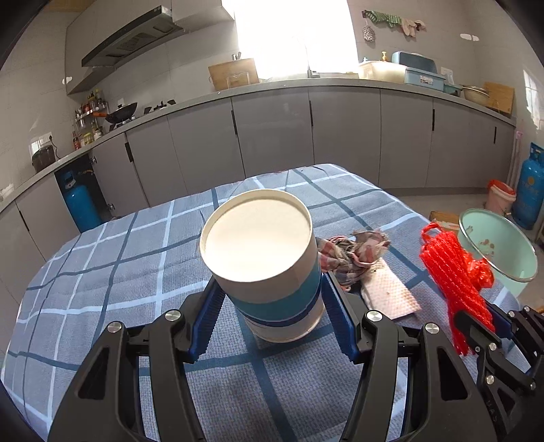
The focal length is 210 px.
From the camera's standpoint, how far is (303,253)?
79 millimetres

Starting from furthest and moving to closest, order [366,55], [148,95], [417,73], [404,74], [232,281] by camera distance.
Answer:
[148,95] → [366,55] → [417,73] → [404,74] → [232,281]

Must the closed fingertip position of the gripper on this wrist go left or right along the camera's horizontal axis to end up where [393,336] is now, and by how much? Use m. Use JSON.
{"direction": "right", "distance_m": 0.045}

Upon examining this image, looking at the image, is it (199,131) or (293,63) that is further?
(293,63)

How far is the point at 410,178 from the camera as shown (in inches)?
46.39

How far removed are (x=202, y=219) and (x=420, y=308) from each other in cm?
35.7

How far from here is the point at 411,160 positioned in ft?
3.62

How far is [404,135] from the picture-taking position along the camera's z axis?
3.348 ft

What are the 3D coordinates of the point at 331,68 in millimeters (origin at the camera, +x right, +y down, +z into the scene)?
(459, -1212, 1263)

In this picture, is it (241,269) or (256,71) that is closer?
(241,269)

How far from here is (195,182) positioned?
4.244 feet

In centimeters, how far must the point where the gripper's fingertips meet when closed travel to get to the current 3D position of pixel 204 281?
14.8

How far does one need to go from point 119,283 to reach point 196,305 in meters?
0.27

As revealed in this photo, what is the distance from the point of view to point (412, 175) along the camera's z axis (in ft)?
3.83

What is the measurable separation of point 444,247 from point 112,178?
1851 millimetres

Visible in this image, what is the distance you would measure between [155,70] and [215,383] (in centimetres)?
212.8

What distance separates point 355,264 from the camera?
19.1 cm

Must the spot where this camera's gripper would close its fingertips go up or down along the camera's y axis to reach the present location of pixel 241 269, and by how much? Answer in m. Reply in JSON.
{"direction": "up", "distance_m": 0.017}

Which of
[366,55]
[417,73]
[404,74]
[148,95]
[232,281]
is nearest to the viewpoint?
[232,281]

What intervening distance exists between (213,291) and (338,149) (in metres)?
1.20

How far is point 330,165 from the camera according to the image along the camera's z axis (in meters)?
0.52

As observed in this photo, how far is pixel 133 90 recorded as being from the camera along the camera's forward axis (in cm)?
136.1

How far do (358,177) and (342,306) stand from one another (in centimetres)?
43.2

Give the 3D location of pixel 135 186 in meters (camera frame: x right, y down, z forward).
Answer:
(-1.032, -0.279, 1.314)

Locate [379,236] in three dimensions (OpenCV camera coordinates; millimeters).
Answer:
(110, 13, 196)

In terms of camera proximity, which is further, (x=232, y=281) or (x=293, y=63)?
(x=293, y=63)

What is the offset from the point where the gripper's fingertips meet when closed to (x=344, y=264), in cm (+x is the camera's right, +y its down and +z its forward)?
(7.1, 0.5, 6.5)
